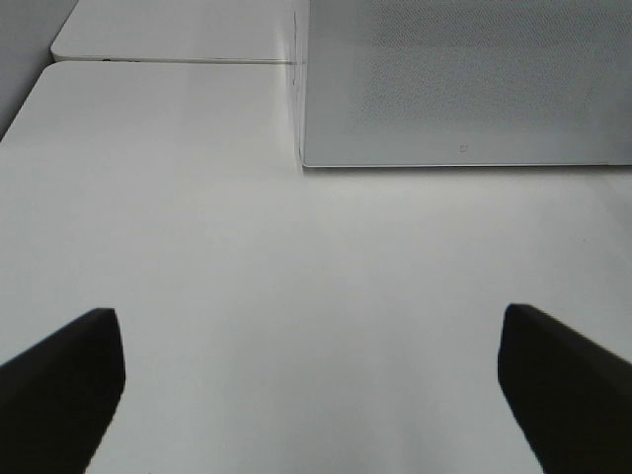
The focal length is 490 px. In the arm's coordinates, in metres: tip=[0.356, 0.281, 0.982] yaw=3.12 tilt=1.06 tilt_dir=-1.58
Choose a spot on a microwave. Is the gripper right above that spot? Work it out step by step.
Microwave: pixel (405, 83)
Where the gripper would land: below the image
Offset right in the image ≈ 0.080 m
Offset up in the image ≈ 0.302 m
Image right, in the arm's axes = (cos(yaw), sin(yaw)) = (cos(3.12), sin(3.12)) = (-1.000, 0.022)
Image up, in the arm's axes = (-sin(yaw), cos(yaw)) = (-0.022, -1.000)
Move = offset right × image right + offset up × image up = 0.080 × (-1.000, 0.022) + 0.302 × (-0.022, -1.000) = (-0.087, -0.300) m
New position = tip + move = (0.356, 0.281) + (-0.087, -0.300) = (0.269, -0.019) m
Length of the move = √((-0.087)² + (-0.300)²) = 0.312 m
Lined up (within 0.02 m)? 0.312 ≥ 0.02, so no
